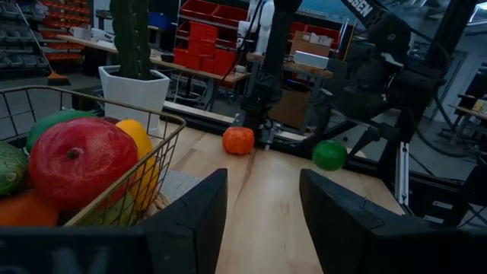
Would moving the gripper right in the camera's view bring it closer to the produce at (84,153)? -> No
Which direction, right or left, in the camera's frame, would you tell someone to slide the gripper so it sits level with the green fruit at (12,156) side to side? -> Left
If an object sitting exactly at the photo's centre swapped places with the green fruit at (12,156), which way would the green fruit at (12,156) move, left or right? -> Right
